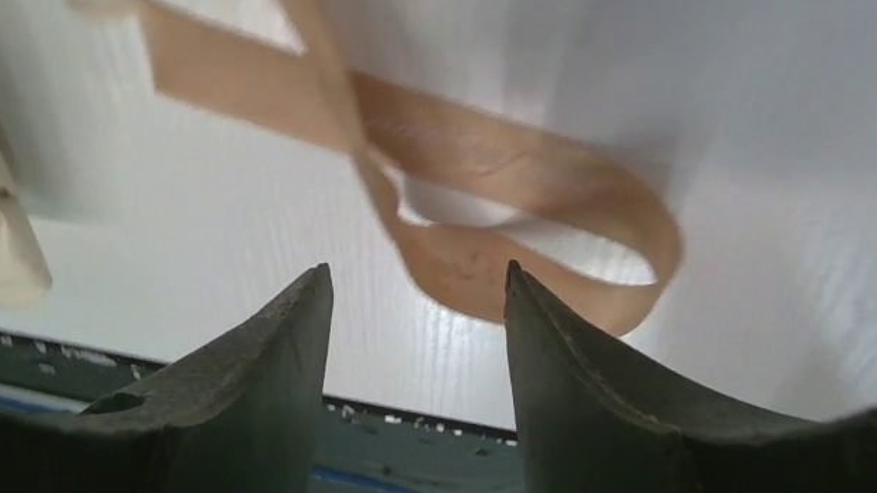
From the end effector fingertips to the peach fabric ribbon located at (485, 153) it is 3.5cm.
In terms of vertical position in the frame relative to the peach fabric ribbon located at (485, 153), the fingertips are further down.
